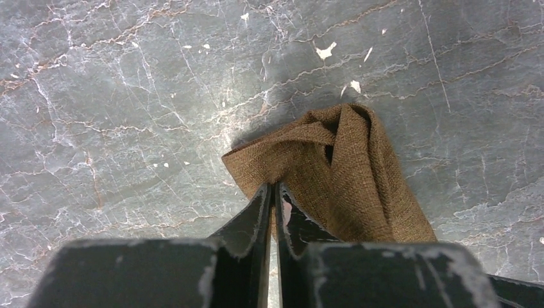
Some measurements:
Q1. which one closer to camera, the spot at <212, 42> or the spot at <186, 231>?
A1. The spot at <212, 42> is closest.

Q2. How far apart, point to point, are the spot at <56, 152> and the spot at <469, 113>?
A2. 254 mm

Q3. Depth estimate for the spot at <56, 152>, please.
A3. 179 mm.

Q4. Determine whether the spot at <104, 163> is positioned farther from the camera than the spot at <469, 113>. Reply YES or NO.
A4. YES.

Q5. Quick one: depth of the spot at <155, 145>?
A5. The depth is 173 mm.

